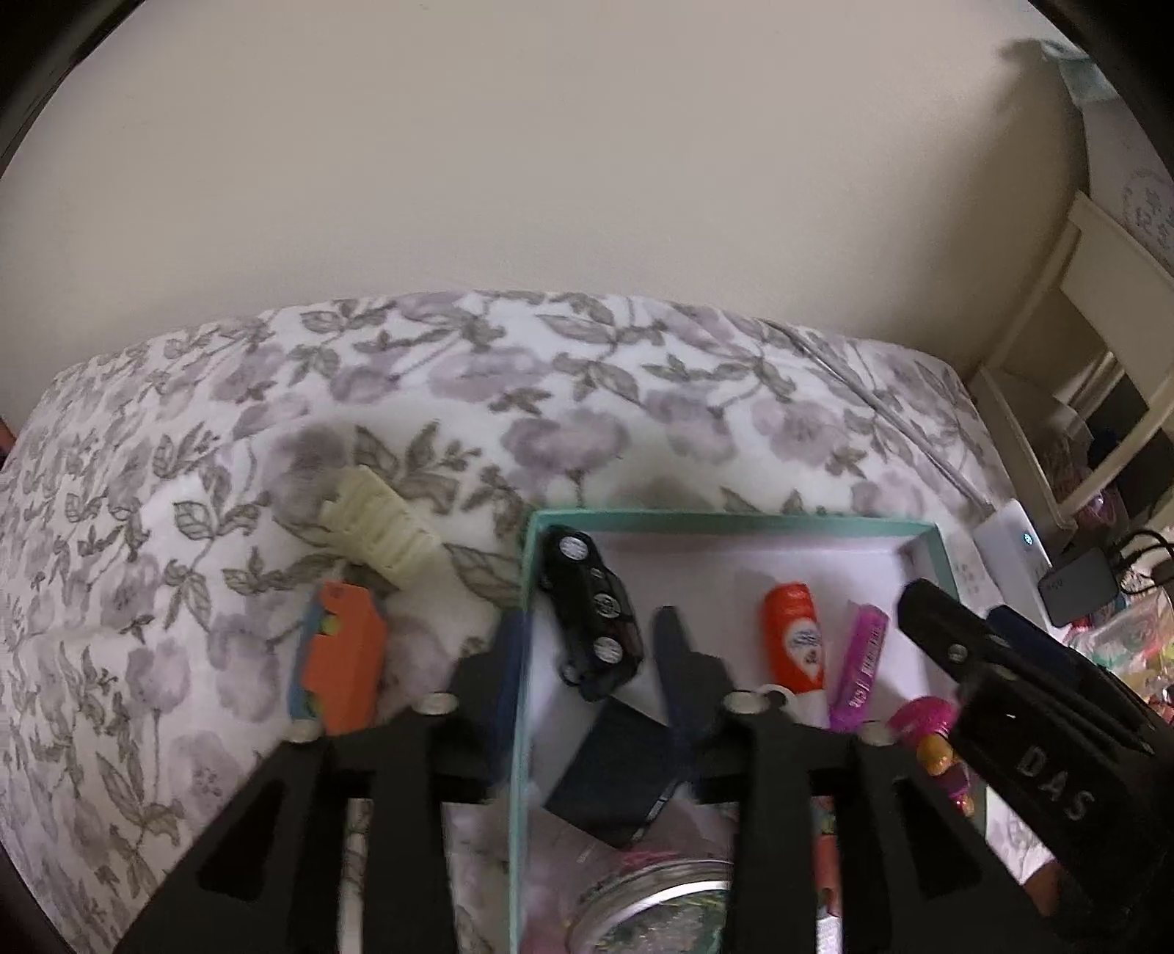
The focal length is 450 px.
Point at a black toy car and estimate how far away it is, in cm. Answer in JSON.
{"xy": [593, 613], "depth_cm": 17.0}
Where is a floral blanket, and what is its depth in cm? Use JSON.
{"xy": [220, 412], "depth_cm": 25.8}
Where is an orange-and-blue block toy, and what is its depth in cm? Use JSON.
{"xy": [338, 665], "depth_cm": 16.3}
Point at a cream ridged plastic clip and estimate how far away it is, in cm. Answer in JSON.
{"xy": [378, 536], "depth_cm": 17.8}
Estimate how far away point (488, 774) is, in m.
0.063
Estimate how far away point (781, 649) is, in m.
0.180
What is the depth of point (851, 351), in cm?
33.2
